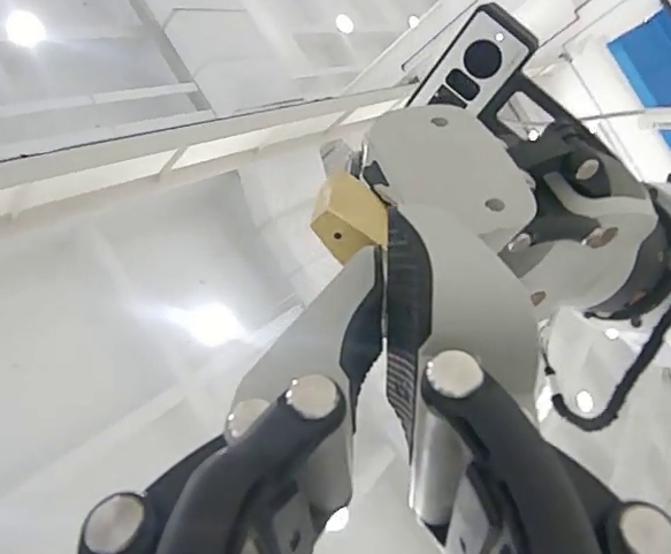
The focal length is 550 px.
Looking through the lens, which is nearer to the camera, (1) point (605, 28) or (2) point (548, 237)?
(2) point (548, 237)

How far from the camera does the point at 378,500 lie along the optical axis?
3.807 m

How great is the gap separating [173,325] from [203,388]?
42.0 centimetres

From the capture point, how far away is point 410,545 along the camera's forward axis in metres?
3.793

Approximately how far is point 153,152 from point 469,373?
3224 millimetres

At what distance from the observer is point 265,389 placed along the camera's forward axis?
0.332ft

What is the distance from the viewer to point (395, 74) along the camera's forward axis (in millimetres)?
4764

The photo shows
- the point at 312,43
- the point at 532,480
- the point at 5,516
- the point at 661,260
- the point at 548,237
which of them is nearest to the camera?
the point at 532,480

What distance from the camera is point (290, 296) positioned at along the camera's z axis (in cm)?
397.7

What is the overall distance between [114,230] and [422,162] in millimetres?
3486

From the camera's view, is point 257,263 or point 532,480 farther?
point 257,263

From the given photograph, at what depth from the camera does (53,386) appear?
9.318ft

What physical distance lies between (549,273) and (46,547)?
293.8 centimetres

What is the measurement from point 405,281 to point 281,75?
4.599 metres

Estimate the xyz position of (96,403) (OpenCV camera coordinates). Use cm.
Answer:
(-124.9, 65.2, 293.1)

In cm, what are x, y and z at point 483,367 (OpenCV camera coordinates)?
(2.6, 1.5, 9.6)

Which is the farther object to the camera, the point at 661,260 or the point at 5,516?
the point at 5,516

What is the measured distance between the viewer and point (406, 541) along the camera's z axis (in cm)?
380.4

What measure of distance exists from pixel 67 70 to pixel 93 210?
43.32 inches

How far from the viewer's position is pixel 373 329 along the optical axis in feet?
0.399

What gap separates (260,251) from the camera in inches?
155.88

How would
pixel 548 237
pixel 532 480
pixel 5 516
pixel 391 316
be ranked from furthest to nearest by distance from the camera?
pixel 5 516 → pixel 548 237 → pixel 391 316 → pixel 532 480

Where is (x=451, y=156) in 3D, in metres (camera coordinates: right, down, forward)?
(0.038, -0.040, 0.179)
